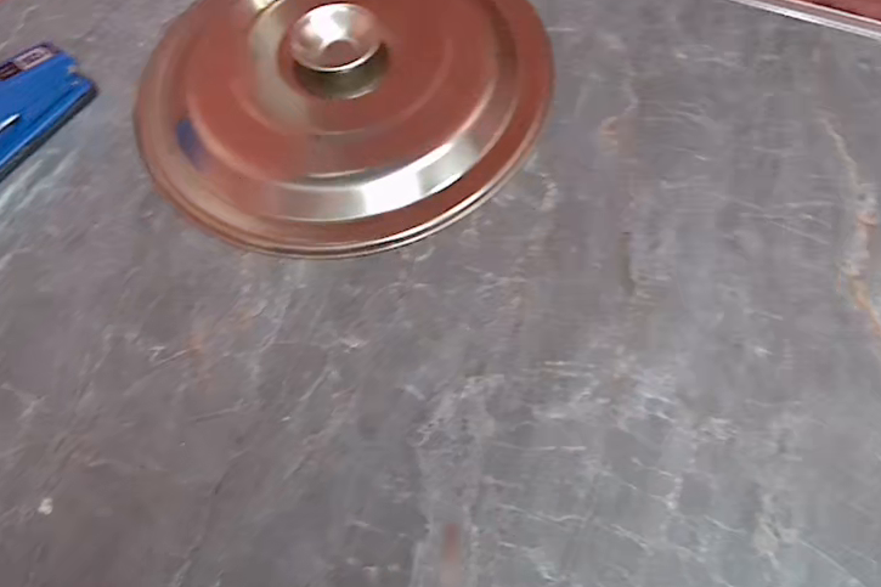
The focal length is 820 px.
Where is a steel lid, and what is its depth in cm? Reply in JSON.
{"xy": [348, 89], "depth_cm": 50.0}
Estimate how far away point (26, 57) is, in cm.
49.9
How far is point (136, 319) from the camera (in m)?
0.433
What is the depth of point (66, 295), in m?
0.443
